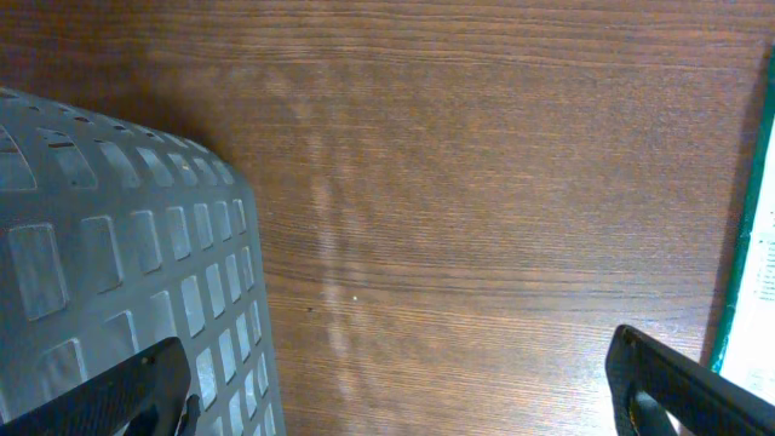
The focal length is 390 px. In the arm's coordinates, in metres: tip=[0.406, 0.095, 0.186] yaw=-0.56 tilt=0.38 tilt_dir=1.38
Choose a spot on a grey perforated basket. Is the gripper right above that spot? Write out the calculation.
Grey perforated basket: at (130, 248)
Where the gripper would land: (425, 237)
Offset right in the image ≈ -0.107 m
Offset up in the image ≈ 0.016 m (measured parallel to the ground, though from here the point appears below the landing spot)
Image right, in the arm's axes = (cos(yaw), sin(yaw)) = (cos(-0.56), sin(-0.56)) = (0.847, -0.531)
Image up, in the arm's axes = (-sin(yaw), cos(yaw)) = (0.531, 0.847)
Move = offset right × image right + offset up × image up = -0.107 × (0.847, -0.531) + 0.016 × (0.531, 0.847) = (-0.082, 0.070) m
Goal = tip + move = (0.406, 0.095) + (-0.082, 0.070) = (0.324, 0.165) m
Length of the move = √((-0.082)² + 0.070²) = 0.108 m
Lined up (within 0.02 m)? 0.108 ≥ 0.02, so no
